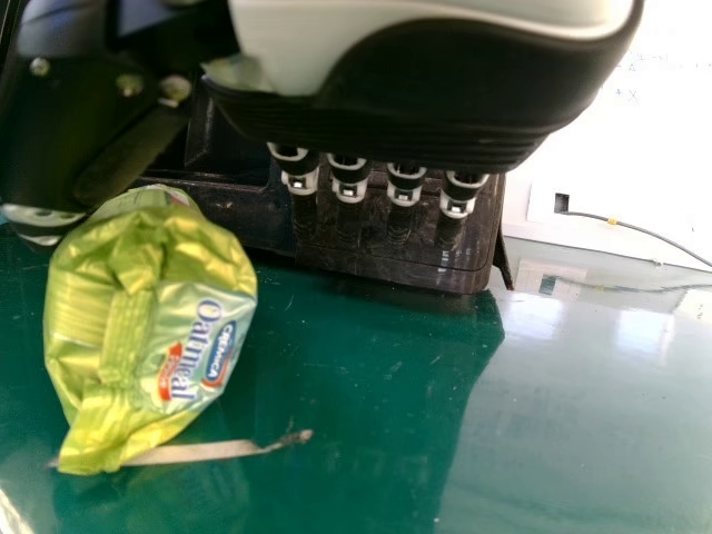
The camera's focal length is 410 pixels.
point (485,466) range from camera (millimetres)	95
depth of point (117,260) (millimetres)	78
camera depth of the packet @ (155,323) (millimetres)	82
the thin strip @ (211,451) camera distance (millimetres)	87
